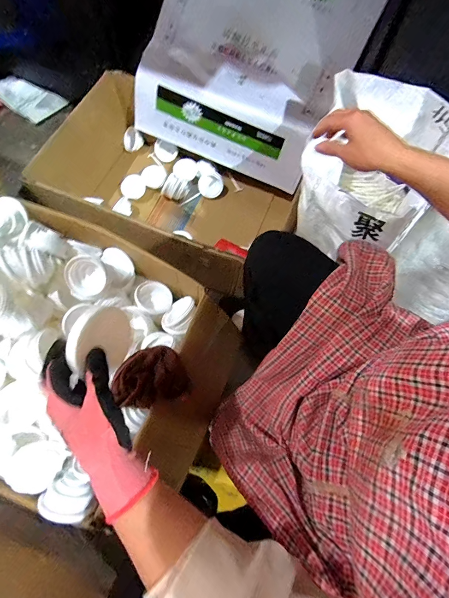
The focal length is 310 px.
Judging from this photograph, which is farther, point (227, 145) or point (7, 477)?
point (227, 145)

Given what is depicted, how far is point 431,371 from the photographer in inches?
10.89

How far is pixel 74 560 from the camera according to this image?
1.747 feet

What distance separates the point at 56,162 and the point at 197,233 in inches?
20.02

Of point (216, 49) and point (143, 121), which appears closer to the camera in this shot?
point (216, 49)

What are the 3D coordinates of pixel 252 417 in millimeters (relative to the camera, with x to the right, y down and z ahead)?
(51, 214, 557)

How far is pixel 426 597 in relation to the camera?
0.19 m

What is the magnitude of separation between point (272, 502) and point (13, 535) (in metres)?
0.44

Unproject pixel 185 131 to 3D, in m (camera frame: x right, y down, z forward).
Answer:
(-0.124, -0.532, 0.975)

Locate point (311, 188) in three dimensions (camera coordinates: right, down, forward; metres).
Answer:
(0.180, -0.229, 0.637)

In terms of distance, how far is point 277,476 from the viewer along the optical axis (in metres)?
0.44

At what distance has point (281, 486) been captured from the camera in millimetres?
429

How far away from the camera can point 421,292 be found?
76.3 cm

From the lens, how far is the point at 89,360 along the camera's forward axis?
1.088 ft

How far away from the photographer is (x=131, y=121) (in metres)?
1.05

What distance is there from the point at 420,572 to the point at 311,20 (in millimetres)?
1110

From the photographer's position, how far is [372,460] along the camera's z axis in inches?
11.58

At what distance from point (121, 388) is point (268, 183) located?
798 millimetres

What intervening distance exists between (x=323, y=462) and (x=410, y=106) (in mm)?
746

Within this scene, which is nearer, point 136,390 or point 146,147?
point 136,390

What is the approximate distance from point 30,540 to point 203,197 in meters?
0.96

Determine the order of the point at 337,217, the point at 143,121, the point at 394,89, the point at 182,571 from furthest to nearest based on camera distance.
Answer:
the point at 143,121
the point at 394,89
the point at 337,217
the point at 182,571

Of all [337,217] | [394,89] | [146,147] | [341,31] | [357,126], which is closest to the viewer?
[357,126]
